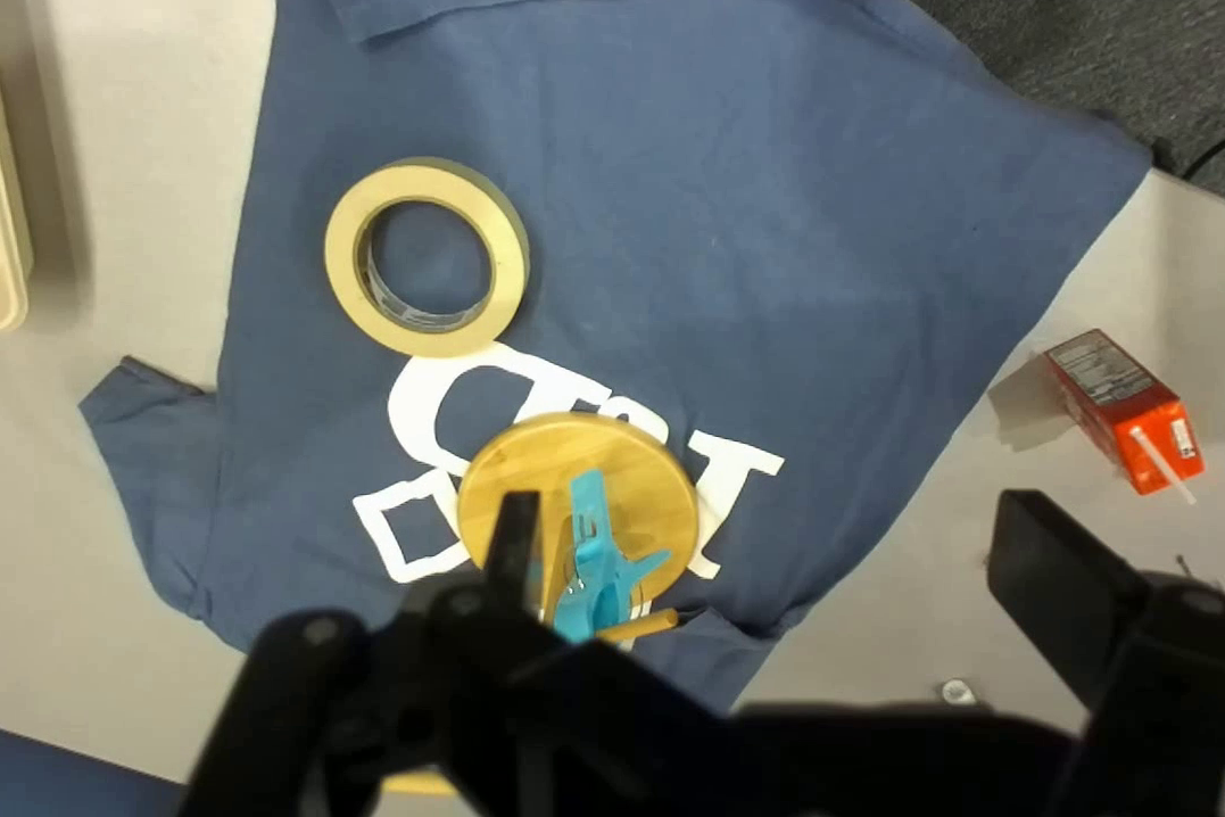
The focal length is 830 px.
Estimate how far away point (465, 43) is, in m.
0.434
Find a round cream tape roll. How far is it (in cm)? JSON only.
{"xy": [429, 181], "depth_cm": 43.6}
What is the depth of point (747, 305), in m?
0.488
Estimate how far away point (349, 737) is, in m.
0.106
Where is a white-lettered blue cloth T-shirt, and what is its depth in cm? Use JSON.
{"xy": [667, 252], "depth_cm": 47.8}
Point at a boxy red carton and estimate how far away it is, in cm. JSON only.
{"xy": [1124, 411], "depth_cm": 41.0}
